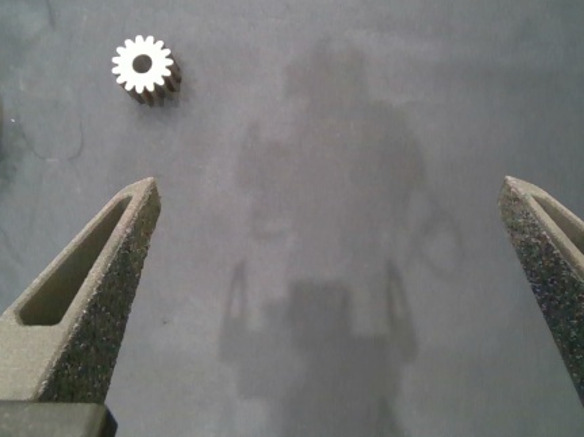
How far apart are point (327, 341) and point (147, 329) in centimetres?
12.4

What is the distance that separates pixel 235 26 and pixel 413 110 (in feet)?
0.488

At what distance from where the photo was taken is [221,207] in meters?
0.313

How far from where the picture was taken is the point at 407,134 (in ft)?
1.048

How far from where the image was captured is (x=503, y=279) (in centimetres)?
30.6

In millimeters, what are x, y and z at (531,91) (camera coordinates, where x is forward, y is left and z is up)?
(323, -177, 94)

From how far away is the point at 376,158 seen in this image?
1.041 feet

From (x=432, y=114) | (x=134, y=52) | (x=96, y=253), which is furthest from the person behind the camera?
(x=432, y=114)

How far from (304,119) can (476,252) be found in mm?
154

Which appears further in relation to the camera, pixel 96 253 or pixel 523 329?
pixel 523 329

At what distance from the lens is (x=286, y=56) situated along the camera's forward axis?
0.328 meters

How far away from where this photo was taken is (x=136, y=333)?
0.992 feet

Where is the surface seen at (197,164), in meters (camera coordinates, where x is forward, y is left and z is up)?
(0.317, 0.069, 0.039)

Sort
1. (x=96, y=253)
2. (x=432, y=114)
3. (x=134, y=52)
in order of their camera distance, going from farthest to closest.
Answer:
1. (x=432, y=114)
2. (x=134, y=52)
3. (x=96, y=253)

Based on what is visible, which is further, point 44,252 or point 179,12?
point 179,12

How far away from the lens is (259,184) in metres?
0.315

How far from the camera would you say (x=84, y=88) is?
0.325 m

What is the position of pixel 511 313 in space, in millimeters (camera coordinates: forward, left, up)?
(303, -151, -65)

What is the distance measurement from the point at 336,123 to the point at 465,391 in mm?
205

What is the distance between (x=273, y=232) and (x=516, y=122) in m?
0.195

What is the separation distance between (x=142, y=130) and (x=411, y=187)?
19.9 cm

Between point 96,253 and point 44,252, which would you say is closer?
point 96,253

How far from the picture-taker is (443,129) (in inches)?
12.59
